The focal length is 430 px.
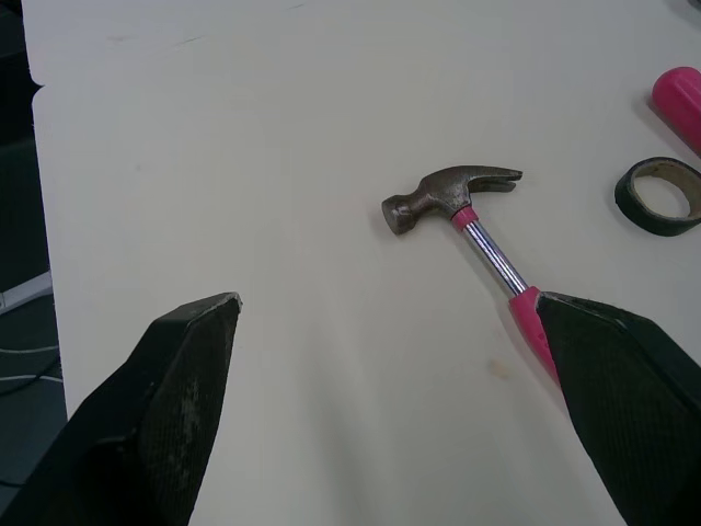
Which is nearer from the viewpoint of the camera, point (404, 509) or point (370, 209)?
point (404, 509)

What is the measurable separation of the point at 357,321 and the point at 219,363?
0.14 metres

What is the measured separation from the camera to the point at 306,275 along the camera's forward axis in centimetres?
23.1

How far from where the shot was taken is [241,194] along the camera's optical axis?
9.88 inches

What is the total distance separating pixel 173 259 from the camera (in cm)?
24.0

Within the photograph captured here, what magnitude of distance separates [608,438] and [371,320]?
0.490 feet

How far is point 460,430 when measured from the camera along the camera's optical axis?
0.20 metres

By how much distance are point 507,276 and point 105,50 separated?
0.31 metres

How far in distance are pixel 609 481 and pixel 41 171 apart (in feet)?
1.07

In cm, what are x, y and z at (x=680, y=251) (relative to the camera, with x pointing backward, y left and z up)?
(-22.3, -17.1, 0.7)

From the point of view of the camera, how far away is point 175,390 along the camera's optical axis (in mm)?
66

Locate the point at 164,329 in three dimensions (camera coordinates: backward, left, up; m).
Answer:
(-0.074, 0.033, -0.011)

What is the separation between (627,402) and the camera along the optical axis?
71 millimetres

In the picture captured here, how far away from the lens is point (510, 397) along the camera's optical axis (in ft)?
0.66

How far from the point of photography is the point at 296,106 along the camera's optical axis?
270 mm

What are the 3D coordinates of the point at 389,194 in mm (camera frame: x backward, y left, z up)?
(-244, -20, 40)

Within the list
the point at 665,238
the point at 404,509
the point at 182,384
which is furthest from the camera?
the point at 665,238

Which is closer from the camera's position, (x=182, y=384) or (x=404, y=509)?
(x=182, y=384)

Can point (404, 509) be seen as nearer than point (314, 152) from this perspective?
Yes

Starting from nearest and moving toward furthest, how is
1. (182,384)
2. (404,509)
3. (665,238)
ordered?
(182,384) → (404,509) → (665,238)

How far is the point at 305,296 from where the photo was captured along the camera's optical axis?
0.745 feet

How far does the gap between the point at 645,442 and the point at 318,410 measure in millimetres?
159

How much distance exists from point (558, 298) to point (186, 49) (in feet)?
0.98
